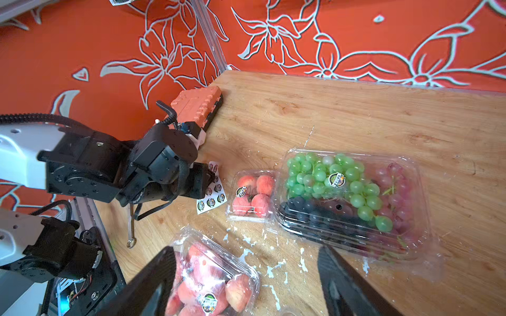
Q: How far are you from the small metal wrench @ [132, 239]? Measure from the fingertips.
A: 17.5 inches
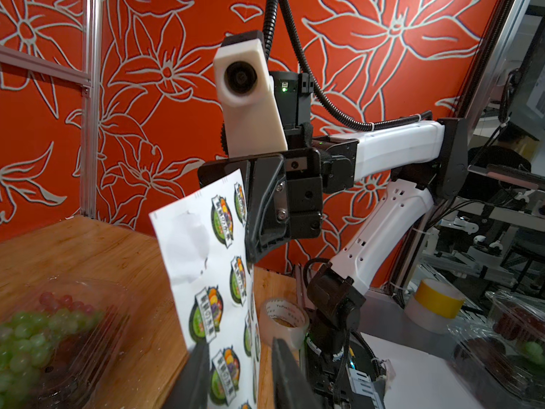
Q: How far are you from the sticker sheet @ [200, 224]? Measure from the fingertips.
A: 1.9 inches
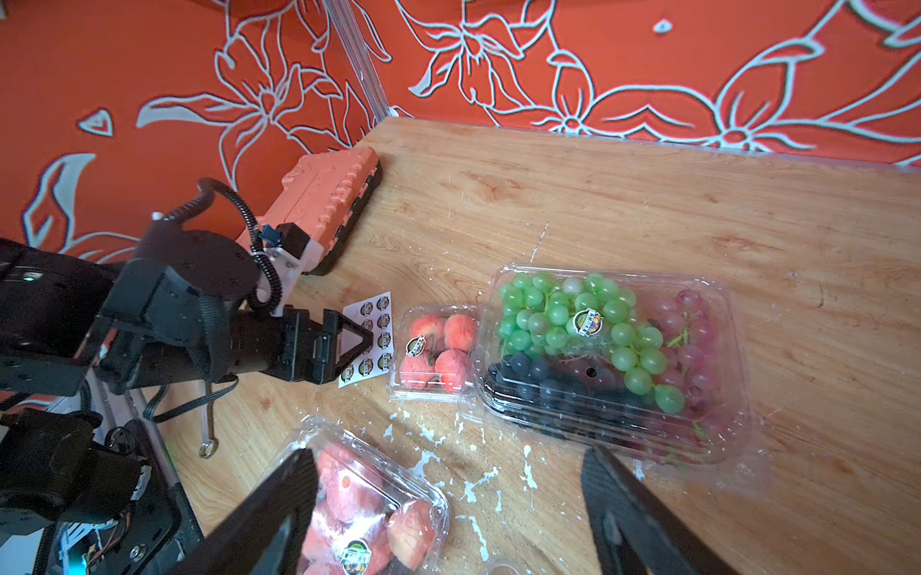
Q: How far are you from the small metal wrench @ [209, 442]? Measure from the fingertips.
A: 17.7 inches
